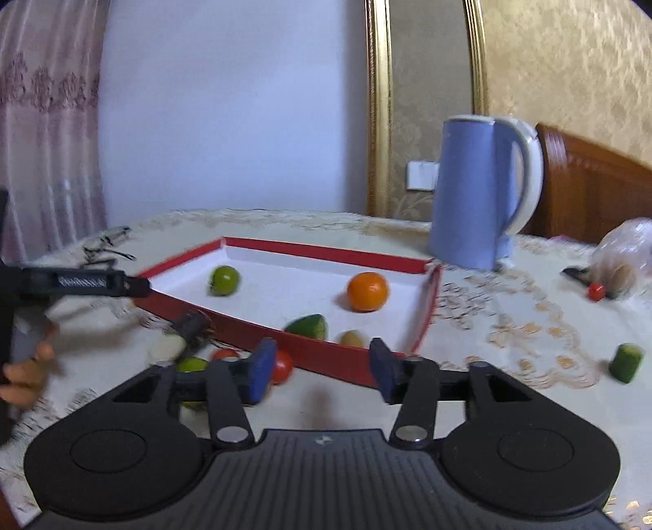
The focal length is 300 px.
A string stretched from the shallow red-walled white box @ column 326, row 356 to point column 503, row 249 would measure 344 millimeters.
A string stretched from point column 387, row 245 to point column 538, row 58 would measure 1071 millimeters.
A string stretched from point column 123, row 193 to point column 137, row 175 would measure 124 millimeters.
A string stretched from point column 228, row 88 to point column 137, row 82 would measure 473 millimeters.
Of the shallow red-walled white box @ column 326, row 356 and point column 123, row 193, the one with the larger depth is point column 123, row 193.
